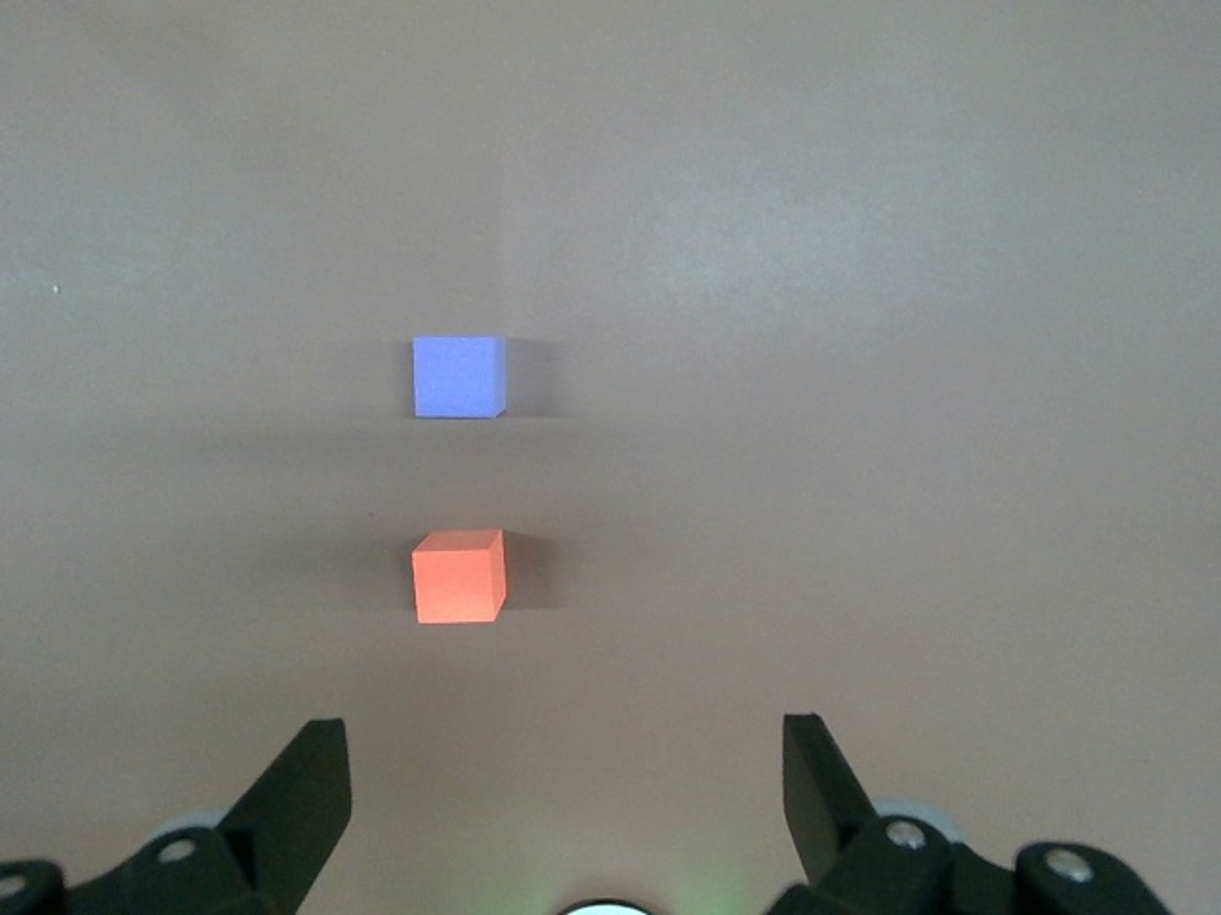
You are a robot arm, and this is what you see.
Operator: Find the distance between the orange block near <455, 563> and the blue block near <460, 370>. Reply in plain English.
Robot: 6.0 in or so.
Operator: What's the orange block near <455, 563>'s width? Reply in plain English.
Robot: Just about 2.8 in.
